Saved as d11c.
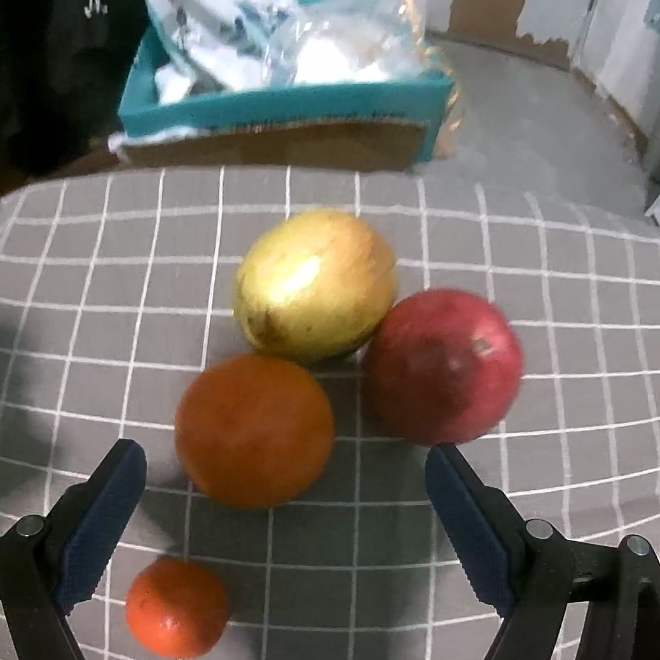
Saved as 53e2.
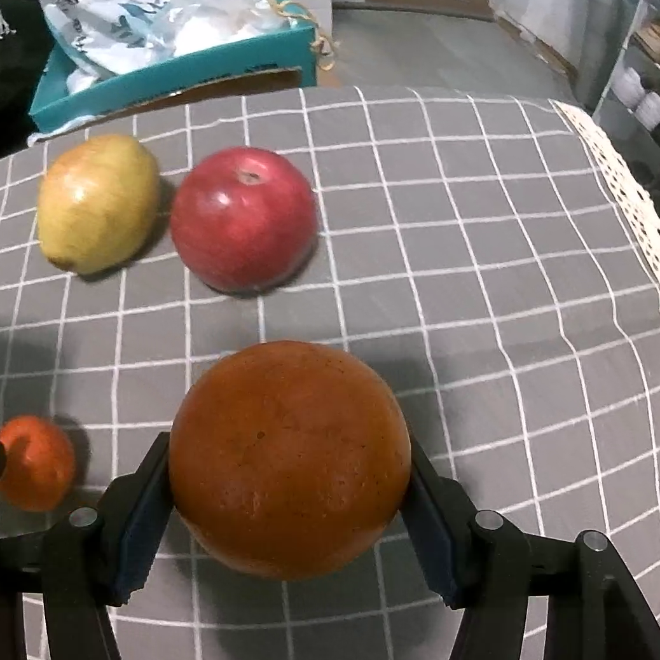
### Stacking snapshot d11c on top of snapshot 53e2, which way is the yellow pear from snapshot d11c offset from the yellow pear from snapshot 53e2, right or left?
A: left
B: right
B

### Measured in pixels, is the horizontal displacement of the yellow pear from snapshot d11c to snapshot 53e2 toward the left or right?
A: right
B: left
B

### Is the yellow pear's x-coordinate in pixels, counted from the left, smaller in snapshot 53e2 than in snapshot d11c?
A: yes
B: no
A

